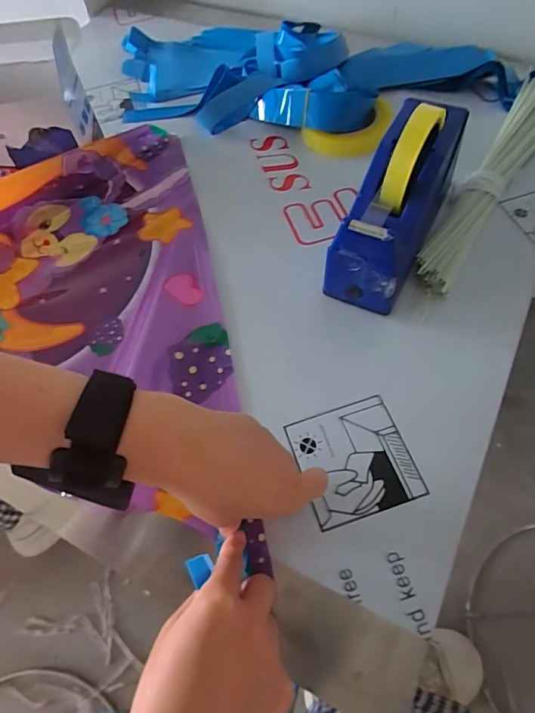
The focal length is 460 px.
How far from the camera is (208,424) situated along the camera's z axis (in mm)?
268

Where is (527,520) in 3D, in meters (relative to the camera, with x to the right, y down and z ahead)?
(0.444, 0.281, 0.779)

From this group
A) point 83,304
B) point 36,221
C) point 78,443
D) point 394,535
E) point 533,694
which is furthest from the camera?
point 533,694

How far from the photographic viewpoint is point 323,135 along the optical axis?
0.571 m

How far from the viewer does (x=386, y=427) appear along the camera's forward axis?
1.287 feet

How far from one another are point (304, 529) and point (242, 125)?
1.723ft

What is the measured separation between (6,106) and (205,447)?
0.480 metres

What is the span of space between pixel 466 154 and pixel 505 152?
4.2 cm

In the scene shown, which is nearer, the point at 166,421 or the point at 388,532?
the point at 166,421

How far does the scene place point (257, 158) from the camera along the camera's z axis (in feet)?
1.934

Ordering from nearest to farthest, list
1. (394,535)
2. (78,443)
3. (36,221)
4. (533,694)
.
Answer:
1. (78,443)
2. (394,535)
3. (36,221)
4. (533,694)

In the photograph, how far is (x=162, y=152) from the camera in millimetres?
606

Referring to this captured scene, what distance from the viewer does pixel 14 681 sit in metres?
0.720

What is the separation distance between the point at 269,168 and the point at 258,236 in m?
0.117

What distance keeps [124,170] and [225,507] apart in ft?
1.589

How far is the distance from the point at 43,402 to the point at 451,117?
44.1 centimetres

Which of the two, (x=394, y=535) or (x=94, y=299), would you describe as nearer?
(x=394, y=535)

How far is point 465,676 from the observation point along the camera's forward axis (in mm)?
649

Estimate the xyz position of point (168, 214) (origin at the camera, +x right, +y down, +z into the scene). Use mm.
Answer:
(-117, -169, 542)

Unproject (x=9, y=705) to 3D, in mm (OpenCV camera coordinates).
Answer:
(-398, 537, 703)

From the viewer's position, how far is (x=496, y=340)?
429 mm

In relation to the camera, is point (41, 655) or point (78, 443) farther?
point (41, 655)

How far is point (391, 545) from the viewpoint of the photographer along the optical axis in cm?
34.4
